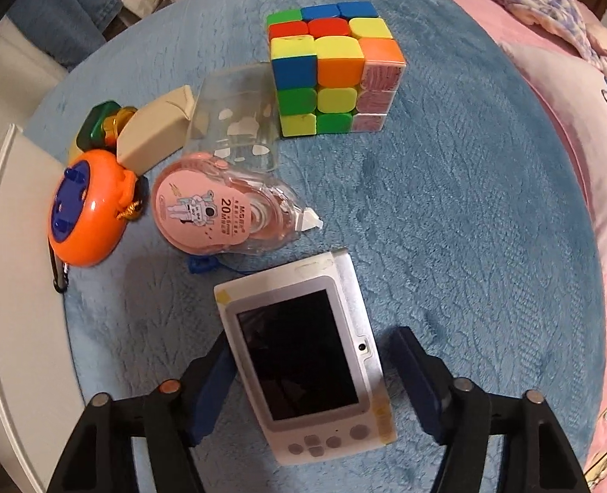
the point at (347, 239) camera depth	122 mm
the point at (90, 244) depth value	117 mm
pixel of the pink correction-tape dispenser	(210, 216)
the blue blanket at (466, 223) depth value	115 mm
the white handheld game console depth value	91 mm
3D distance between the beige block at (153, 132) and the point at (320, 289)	127 mm
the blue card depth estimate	can't see any blue card
